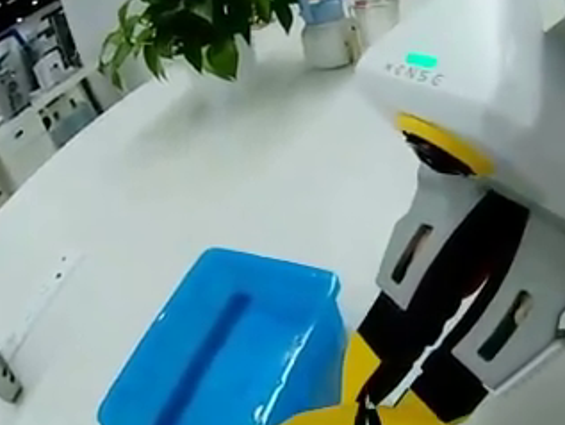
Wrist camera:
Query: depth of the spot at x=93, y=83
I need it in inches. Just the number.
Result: 120.2
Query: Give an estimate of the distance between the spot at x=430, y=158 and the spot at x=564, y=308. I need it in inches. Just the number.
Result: 2.5
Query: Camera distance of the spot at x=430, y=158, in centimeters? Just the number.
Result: 8.3
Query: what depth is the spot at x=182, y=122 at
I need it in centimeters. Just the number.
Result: 69.6
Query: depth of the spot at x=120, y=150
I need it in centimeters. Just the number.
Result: 70.4
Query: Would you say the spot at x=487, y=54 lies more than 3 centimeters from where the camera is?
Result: Yes
